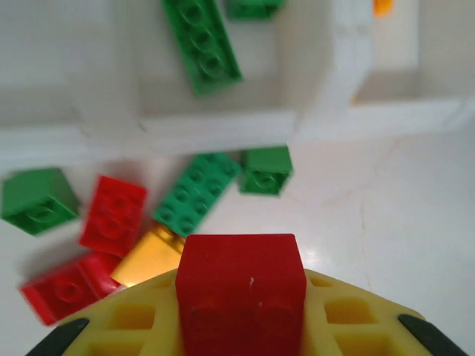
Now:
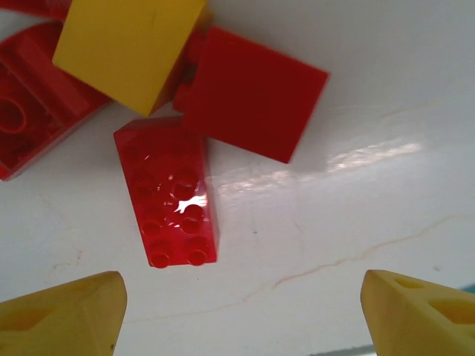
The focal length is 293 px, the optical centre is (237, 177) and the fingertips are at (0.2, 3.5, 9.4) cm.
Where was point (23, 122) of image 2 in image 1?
[79, 296]
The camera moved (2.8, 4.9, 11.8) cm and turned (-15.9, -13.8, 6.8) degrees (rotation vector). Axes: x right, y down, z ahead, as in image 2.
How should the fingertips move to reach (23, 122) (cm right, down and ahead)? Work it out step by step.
Match in image 1: (79, 296)
Lens distortion: small
Corrected for the turn = (79, 296) rotated by (15.9, 13.8, -6.8) degrees = (177, 214)
Parallax in x = 177 − 23 = 154 px
Pixels from centre = 177 − 237 = -60 px
Depth = (focal length × move right − pixels from centre × move ahead) ÷ parallax = (293 × 2.8 − (-60) × 11.8) ÷ 154 = (820.4 − (-708)) ÷ 154 = 1528.4 ÷ 154 = 9.9 cm
Right of the camera = (x − centre x) × depth ÷ focal length = (23 − 237) × 9.9 ÷ 293 = -7.2 cm
Down from the camera = (y − centre y) × depth ÷ focal length = (122 − 177) × 9.9 ÷ 293 = -1.9 cm
Offset = (right, down, depth) − fingertips = (-7.2, -1.9, 9.9) − (0.2, 3.5, 9.4) = (-7.4, -5.4, 0.5) cm
Would closing now pinch that exact spot? no
